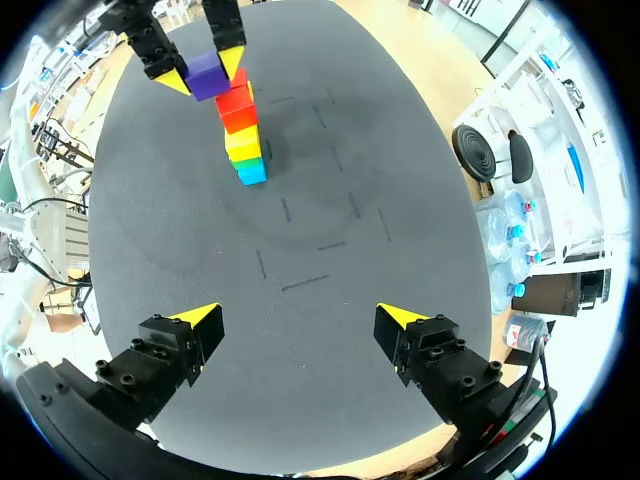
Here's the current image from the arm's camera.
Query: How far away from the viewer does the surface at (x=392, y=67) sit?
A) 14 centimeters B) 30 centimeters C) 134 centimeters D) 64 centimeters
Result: B)
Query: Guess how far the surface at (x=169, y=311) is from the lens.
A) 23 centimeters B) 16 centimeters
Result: A)
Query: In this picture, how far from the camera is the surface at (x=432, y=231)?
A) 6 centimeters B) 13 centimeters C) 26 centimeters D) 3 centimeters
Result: C)
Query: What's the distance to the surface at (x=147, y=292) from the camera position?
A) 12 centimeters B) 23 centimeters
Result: B)
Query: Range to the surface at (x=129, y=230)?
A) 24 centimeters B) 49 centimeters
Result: A)
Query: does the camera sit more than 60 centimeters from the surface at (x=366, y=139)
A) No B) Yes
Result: A)
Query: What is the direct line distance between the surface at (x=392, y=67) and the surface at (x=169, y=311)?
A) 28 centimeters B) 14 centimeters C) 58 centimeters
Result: C)
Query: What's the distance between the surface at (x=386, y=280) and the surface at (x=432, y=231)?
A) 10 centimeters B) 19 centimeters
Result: A)
